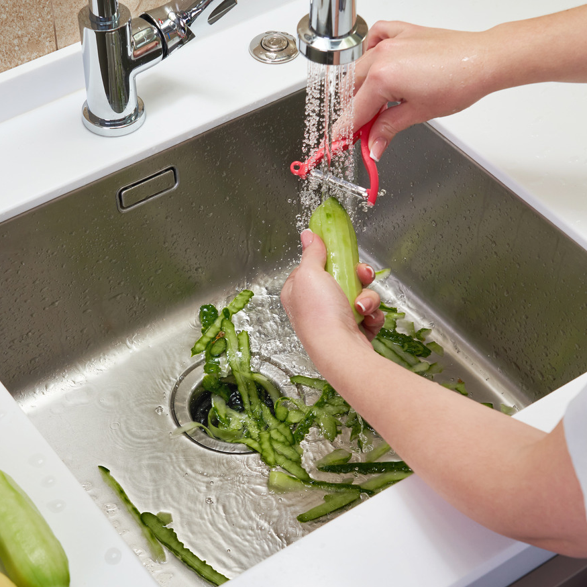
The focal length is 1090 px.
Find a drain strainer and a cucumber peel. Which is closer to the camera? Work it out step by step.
Drain strainer: pixel (200, 402), depth ≈ 108.3 cm
Cucumber peel: pixel (182, 549), depth ≈ 90.9 cm
Comparison: 90.9 < 108.3
Answer: cucumber peel
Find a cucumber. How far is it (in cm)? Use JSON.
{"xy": [339, 247], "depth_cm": 95.6}
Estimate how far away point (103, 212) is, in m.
1.03
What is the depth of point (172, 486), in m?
1.01
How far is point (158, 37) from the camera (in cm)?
97.3
